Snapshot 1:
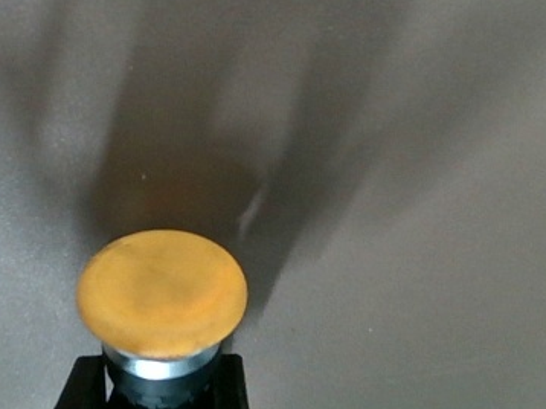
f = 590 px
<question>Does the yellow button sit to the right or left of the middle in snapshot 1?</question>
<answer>left</answer>
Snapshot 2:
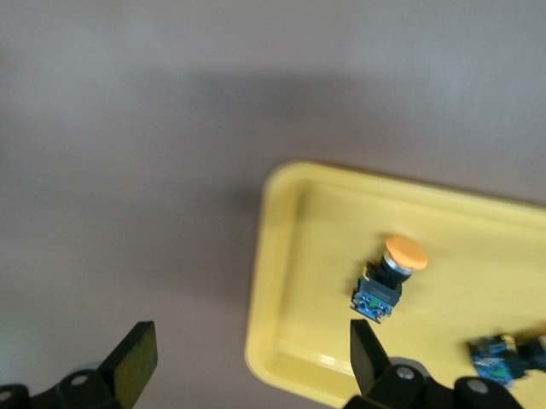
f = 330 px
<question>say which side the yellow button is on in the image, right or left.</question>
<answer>right</answer>
